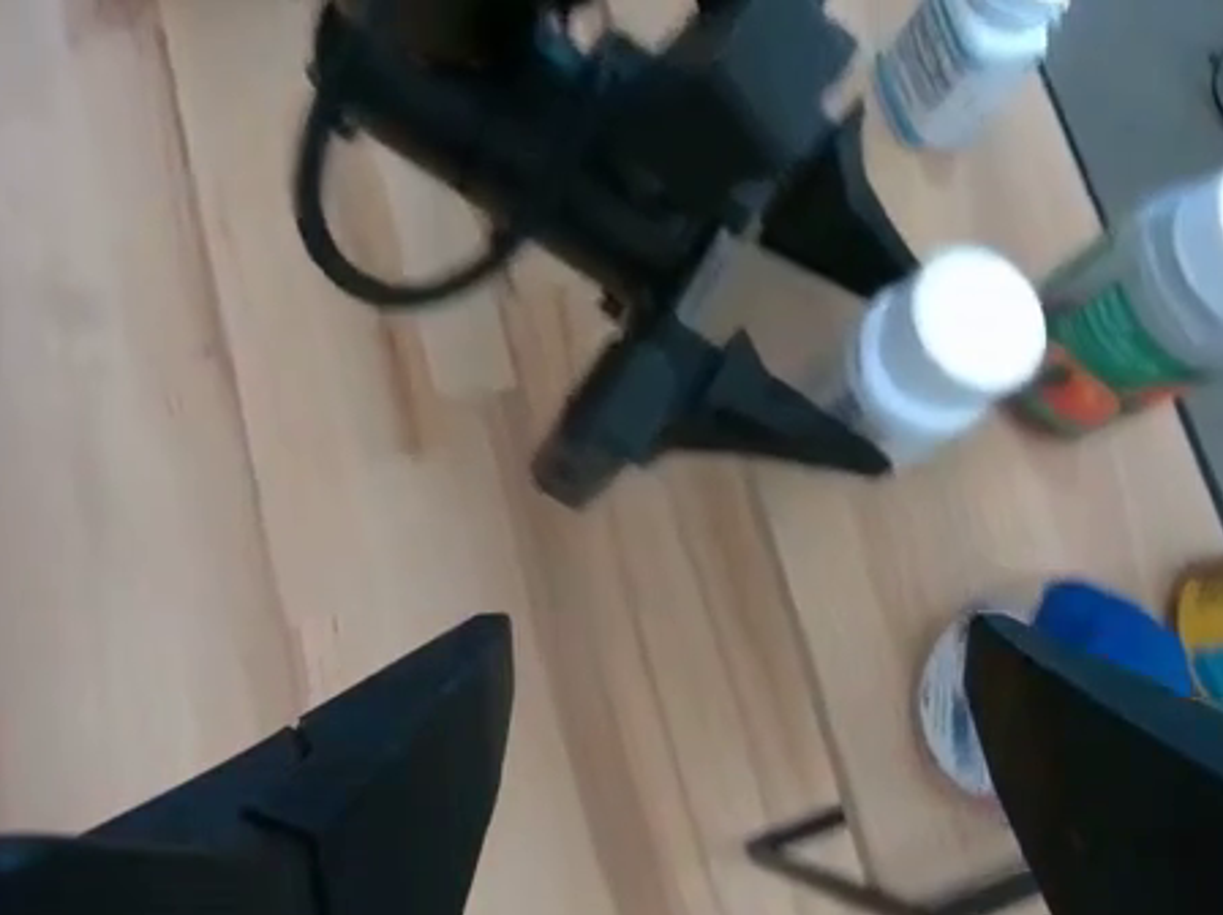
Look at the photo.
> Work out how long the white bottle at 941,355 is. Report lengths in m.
Best guess, 0.065 m.
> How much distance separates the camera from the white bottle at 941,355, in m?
I'd estimate 0.244 m.
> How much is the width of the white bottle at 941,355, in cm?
Probably around 4.5 cm.
